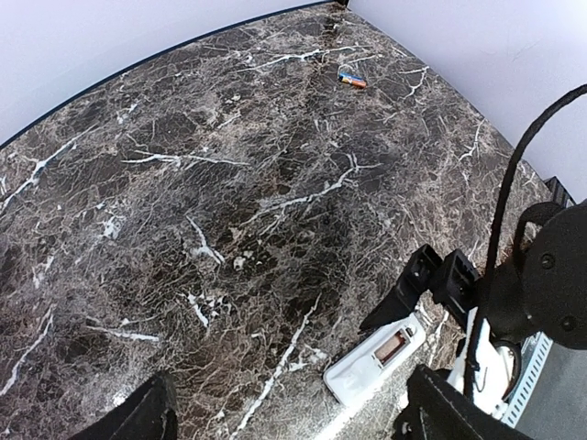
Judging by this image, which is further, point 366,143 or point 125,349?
point 366,143

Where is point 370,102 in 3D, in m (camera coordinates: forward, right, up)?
(0.504, 0.146, 0.205)

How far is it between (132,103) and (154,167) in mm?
130

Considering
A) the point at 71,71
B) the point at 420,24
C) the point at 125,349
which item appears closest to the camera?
the point at 125,349

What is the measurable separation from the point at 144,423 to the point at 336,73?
0.570 meters

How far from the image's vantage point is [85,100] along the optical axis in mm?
401

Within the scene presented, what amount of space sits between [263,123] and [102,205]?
0.248m

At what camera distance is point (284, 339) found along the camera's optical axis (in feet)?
1.054

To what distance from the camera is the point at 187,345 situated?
11.77 inches

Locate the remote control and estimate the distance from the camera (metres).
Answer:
(371, 362), 0.310 metres

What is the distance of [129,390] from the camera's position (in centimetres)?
26.6

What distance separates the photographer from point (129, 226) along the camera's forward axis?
338 millimetres

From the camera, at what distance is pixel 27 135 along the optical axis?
35.6 cm

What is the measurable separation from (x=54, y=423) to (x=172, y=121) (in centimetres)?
41.4

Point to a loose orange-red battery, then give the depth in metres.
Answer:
(351, 80), 0.514 metres

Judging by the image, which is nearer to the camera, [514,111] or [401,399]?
[401,399]

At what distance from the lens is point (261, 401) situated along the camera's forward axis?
0.289 meters

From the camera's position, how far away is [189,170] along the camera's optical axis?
0.384 meters

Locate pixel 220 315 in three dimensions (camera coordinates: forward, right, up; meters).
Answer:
(0.319, -0.069, -0.100)
